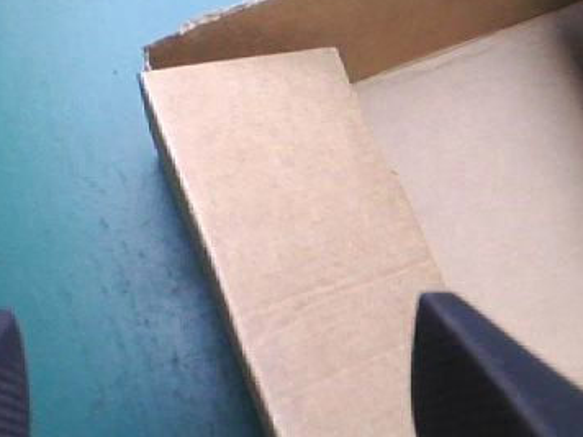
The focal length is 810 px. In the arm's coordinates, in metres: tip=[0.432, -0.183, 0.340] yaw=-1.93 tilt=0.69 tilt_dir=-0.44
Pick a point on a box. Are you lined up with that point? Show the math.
Box: pixel (403, 123)
Spot straight below the gripper: (179, 401)
Error right in the image ≈ 0.111 m
Error up in the image ≈ 0.126 m
Image right, in the arm's axes = (cos(yaw), sin(yaw)) = (cos(-1.93), sin(-1.93)) = (-0.352, -0.936)
Image up, in the arm's axes = (-sin(yaw), cos(yaw)) = (0.936, -0.352)
Move = error right × image right + error up × image up = 0.111 × (-0.352, -0.936) + 0.126 × (0.936, -0.352) = (0.079, -0.148) m
Goal = tip + move = (0.432, -0.183) + (0.079, -0.148) = (0.511, -0.331) m
Distance to move = √(0.079² + (-0.148)²) = 0.168 m
Lined up (within 0.02 m)? 0.168 ≥ 0.02, so no
